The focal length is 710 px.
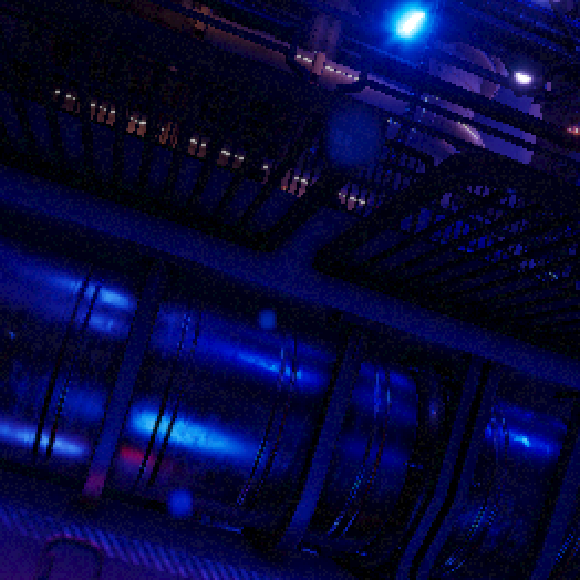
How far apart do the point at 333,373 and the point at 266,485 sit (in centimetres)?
99

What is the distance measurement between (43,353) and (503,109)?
12.8 feet

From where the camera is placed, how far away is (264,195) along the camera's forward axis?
401 cm

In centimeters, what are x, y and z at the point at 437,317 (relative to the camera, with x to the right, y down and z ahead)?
(104, 25, 527)

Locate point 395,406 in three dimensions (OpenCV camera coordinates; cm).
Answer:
(79, 95, 553)

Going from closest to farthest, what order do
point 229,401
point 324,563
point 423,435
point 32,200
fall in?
point 32,200 < point 229,401 < point 423,435 < point 324,563

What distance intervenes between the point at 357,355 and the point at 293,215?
58.9 inches

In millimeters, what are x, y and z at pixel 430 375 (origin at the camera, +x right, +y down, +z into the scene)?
(1119, 746, 5859)

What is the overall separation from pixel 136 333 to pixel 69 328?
1.67 feet

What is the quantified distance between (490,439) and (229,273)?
2.51 m

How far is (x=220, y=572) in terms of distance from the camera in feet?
15.6

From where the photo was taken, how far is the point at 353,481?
5.29m

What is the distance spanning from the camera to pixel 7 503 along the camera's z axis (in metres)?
4.51

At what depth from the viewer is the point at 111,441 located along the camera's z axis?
15.6ft

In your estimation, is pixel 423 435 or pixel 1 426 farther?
pixel 423 435

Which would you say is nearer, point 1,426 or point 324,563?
point 1,426

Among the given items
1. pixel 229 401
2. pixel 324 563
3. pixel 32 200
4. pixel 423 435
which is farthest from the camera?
pixel 324 563

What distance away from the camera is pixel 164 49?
2749mm

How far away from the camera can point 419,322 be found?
17.2ft

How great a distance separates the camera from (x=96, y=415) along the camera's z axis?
491 cm

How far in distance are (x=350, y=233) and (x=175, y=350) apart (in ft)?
5.43

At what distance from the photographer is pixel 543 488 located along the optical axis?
5636 mm
